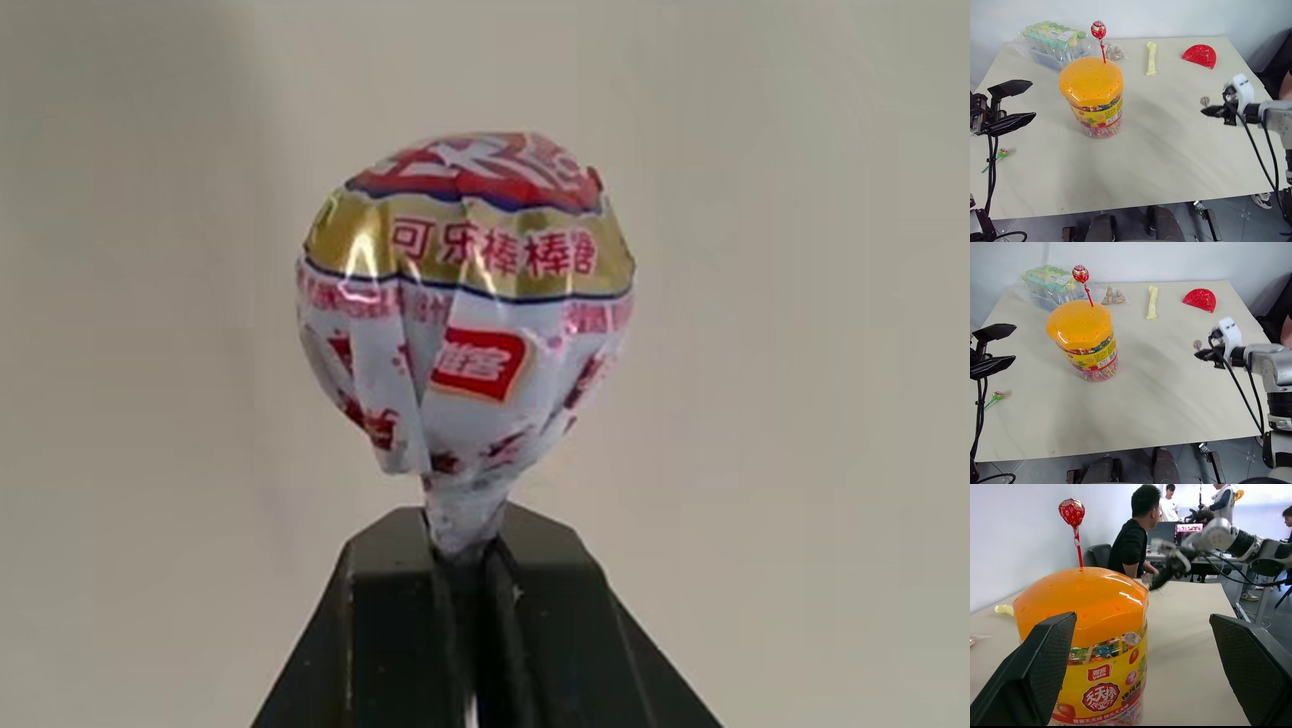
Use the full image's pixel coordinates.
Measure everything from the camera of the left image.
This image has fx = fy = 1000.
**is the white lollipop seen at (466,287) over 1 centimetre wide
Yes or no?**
Yes

